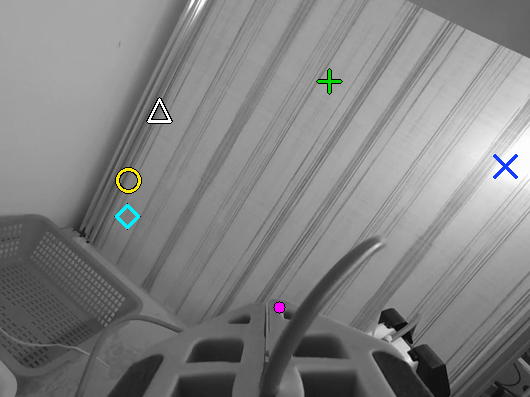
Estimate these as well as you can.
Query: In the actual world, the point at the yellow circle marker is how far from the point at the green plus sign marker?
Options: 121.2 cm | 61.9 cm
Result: 61.9 cm
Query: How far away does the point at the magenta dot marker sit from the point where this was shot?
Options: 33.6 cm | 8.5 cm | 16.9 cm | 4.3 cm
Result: 8.5 cm
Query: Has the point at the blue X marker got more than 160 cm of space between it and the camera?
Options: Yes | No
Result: No
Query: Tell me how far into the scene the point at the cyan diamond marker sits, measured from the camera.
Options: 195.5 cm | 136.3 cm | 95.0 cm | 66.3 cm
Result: 95.0 cm
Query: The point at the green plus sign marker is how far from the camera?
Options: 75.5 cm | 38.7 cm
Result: 75.5 cm
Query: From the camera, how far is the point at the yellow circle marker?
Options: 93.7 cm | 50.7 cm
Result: 93.7 cm
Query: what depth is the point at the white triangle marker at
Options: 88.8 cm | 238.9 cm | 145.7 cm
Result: 88.8 cm
